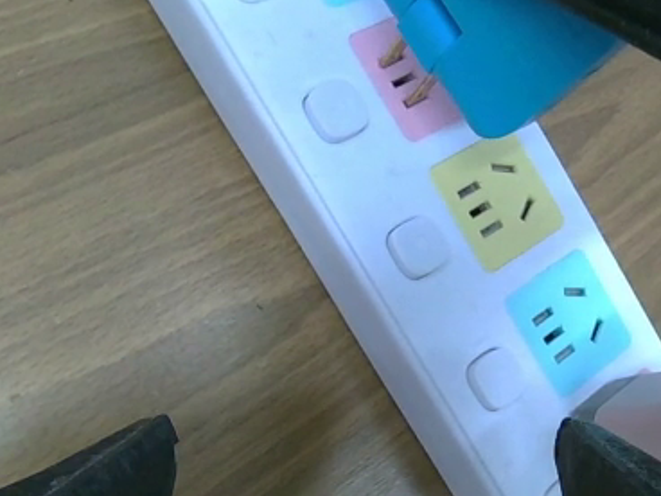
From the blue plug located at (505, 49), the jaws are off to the left as seen in the photo.
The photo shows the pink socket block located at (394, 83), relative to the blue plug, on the left.
